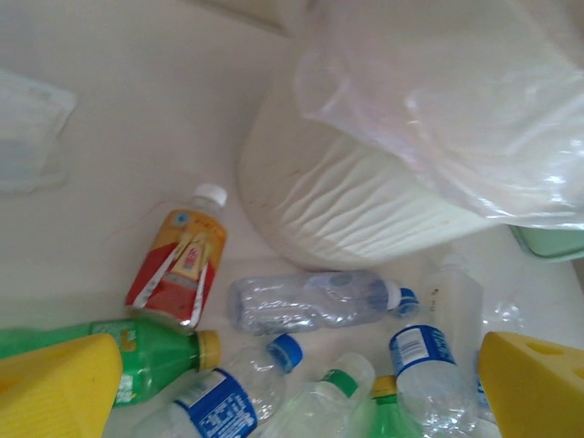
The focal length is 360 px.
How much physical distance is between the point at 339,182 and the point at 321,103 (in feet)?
0.279

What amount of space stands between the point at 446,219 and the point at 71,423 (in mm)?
223

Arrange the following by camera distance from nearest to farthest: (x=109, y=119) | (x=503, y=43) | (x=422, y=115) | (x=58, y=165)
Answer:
1. (x=503, y=43)
2. (x=422, y=115)
3. (x=58, y=165)
4. (x=109, y=119)

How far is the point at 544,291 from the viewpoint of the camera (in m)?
0.569

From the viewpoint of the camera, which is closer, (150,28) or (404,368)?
(404,368)

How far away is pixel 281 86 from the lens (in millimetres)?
282

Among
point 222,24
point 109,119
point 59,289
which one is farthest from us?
point 222,24

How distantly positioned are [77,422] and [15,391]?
1.9 centimetres

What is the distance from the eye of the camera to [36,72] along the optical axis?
34.8 centimetres

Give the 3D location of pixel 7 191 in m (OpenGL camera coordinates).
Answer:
(-0.239, 0.023, -0.298)

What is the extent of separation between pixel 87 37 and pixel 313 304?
37.4 centimetres

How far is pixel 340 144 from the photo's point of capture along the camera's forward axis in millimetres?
230

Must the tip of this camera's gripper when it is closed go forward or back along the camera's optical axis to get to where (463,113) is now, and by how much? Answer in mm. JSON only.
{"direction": "forward", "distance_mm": 66}

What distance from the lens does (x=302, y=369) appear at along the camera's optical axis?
1.150 feet

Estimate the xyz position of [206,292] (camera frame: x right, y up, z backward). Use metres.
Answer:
(-0.070, -0.060, -0.292)

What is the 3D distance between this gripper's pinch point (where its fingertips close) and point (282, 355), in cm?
23.7

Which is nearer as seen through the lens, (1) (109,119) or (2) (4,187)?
(2) (4,187)

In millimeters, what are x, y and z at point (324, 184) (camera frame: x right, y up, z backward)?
(23, 25, -265)

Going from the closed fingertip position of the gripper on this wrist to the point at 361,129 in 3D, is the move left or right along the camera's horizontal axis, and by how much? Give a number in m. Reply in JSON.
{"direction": "right", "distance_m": 0.032}

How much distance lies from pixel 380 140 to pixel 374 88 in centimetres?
2.4

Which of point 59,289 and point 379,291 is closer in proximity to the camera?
point 59,289

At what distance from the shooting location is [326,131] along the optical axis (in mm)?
236

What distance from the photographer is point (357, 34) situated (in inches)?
6.77

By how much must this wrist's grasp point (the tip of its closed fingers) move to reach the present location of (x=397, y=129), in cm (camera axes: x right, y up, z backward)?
(4.9, 7.8, -7.8)

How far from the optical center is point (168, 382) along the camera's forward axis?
0.265 meters

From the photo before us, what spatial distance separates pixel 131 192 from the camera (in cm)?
34.4

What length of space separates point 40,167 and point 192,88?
0.610 ft
